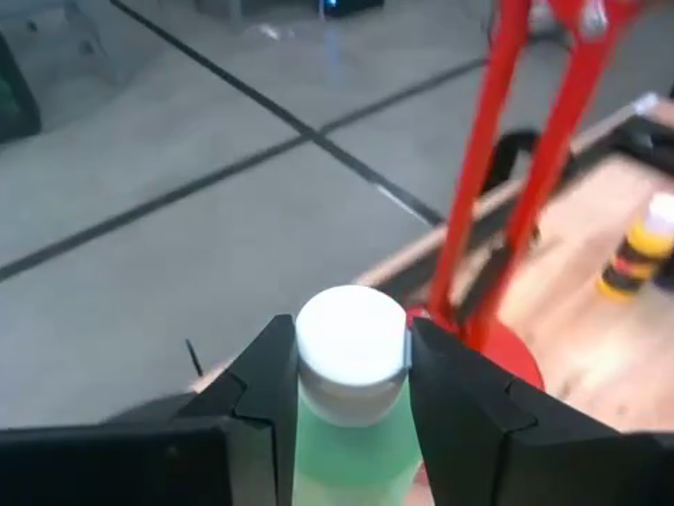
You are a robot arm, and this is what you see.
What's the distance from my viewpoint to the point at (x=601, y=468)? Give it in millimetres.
Maybe 43mm.
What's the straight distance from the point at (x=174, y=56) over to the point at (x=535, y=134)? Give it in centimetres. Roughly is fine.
Around 294cm, point to point.
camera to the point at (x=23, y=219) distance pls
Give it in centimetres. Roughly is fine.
The camera is 182cm from the point at (x=23, y=219).
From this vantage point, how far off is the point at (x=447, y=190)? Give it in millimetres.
About 1902mm from the camera.
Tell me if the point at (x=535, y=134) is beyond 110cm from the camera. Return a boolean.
false
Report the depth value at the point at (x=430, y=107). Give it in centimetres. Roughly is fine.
It's about 239cm away.
